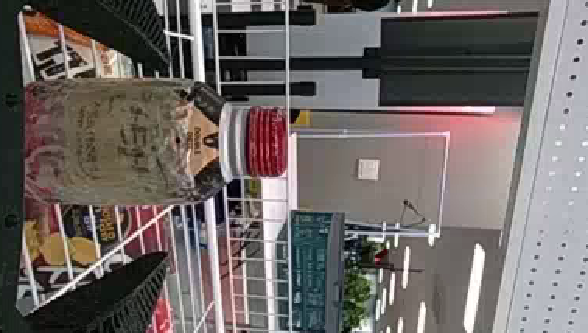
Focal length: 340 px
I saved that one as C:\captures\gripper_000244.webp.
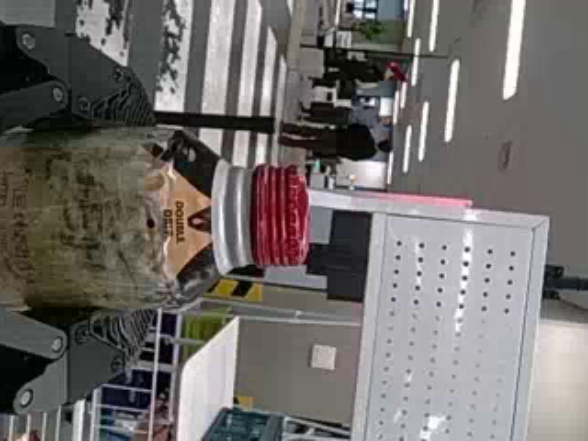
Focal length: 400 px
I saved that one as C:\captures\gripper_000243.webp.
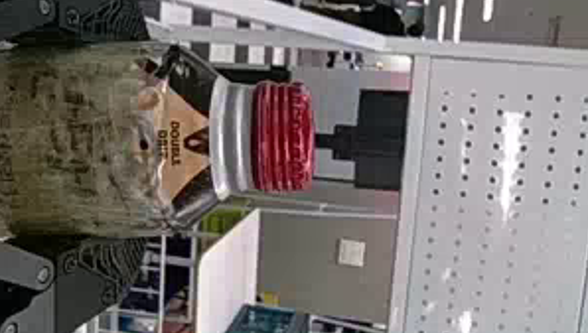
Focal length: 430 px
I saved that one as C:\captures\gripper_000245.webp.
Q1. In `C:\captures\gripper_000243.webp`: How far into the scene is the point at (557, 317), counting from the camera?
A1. Approx. 202.5 cm.

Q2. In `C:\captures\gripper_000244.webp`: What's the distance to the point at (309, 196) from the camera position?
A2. Approx. 216.0 cm.

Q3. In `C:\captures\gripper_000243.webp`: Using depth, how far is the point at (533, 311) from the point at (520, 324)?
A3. Approx. 2.0 cm.

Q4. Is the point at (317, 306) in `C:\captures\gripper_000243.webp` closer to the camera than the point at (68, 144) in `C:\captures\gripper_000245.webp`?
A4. No.

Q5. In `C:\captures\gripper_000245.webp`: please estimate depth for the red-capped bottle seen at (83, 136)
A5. Approx. 12.1 cm.

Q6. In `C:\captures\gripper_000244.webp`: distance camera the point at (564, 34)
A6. Approx. 29.5 cm.

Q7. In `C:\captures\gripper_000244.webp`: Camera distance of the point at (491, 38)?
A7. Approx. 116.3 cm.

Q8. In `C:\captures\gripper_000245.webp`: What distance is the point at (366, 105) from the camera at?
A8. Approx. 139.0 cm.

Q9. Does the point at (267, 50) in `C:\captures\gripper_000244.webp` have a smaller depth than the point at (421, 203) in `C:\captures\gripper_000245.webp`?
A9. No.

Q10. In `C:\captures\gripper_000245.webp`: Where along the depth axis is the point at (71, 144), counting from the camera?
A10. Approx. 12.2 cm.

